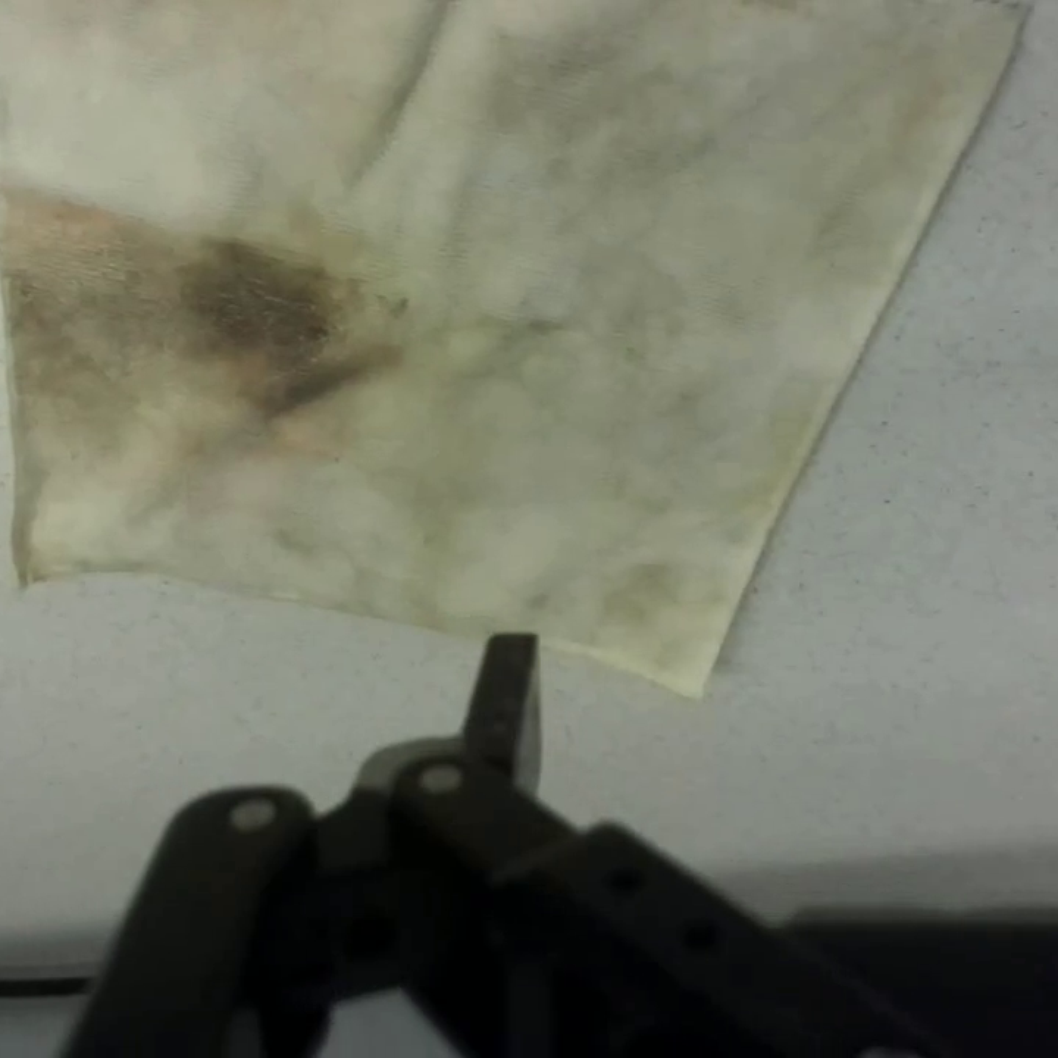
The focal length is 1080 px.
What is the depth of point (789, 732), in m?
0.523
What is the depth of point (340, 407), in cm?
39.9
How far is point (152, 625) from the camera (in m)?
0.462
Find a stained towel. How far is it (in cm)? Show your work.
Location: (495, 338)
Opposite edges: (8, 348), (863, 348)
Span in pixels = 863 - 8 = 855 px
True span: about 30.1 cm
Distance from the camera = focal length * true span / span in pixels = 1080 * 30.1 / 855 = 38.0 cm
